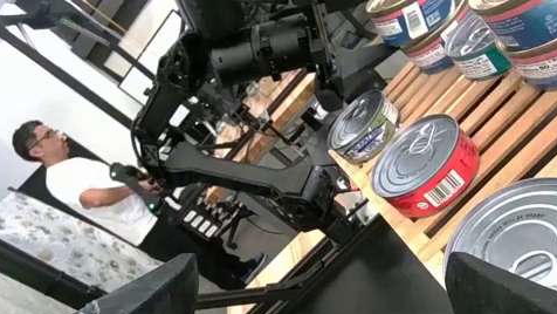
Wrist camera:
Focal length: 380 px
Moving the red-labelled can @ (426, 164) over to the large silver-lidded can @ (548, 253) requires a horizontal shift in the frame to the right.
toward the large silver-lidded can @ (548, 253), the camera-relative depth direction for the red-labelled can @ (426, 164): closer
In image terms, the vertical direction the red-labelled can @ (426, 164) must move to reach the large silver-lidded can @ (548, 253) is down.
